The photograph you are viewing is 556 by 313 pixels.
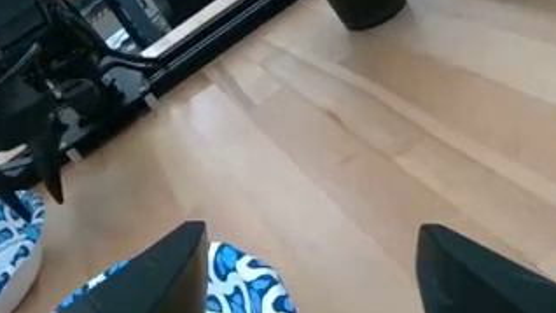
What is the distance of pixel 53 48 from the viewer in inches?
23.82

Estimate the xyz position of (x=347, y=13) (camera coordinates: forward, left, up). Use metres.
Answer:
(0.544, -0.066, 0.138)

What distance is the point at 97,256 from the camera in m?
0.477

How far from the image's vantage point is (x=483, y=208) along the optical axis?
0.318 metres

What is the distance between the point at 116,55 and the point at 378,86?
38.8 cm

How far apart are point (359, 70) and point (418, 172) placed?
0.160 metres

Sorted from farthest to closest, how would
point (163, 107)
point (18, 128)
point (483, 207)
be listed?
point (163, 107)
point (18, 128)
point (483, 207)

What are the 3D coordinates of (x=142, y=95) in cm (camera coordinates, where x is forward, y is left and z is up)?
(66.6, 16.0, 7.2)

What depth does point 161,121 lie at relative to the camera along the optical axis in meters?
0.625

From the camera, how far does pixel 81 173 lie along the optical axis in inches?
24.55

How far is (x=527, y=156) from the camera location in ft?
1.089

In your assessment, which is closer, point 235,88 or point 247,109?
point 247,109

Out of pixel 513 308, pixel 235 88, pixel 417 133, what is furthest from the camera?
pixel 235 88

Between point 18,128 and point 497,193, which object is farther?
point 18,128

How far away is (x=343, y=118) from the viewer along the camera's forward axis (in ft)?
1.499

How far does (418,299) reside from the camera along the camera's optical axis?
293mm

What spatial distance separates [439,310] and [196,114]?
0.519m

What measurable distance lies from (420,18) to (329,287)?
29.3 centimetres

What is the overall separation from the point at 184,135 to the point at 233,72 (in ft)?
0.336

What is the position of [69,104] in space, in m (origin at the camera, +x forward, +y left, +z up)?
(0.644, 0.240, 0.060)

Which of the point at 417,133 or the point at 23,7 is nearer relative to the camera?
the point at 417,133

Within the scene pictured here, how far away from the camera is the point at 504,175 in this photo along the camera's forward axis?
32.8 centimetres

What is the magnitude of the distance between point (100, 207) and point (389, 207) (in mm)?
304
